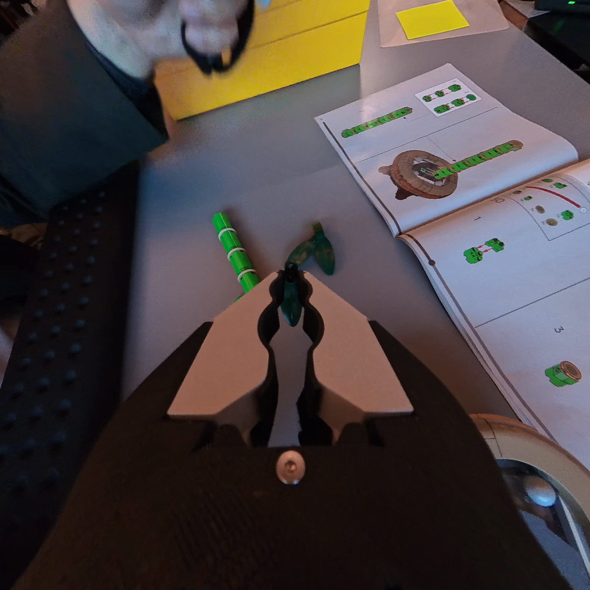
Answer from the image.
1. Camera-to-spot at pixel 324,387 range?
a) 147mm b) 71mm c) 16mm d) 34mm
b)
2. Tell me how far into the scene the spot at pixel 408,147 sits, measured from the camera.
a) 407mm b) 165mm c) 259mm
c)
3. Determine whether the spot at pixel 583,156 is located at a distance greater than 430mm from the camera.
a) Yes b) No
b)
4. distance from camera to the spot at pixel 303,371?
a) 350mm b) 188mm c) 101mm
b)
5. I'm trying to tell which is farther from the camera, the spot at pixel 76,220 or the spot at pixel 395,319.
a) the spot at pixel 395,319 b) the spot at pixel 76,220
b)
6. Are the camera and the spot at pixel 374,35 less than 150mm apart?
a) No b) Yes
a)
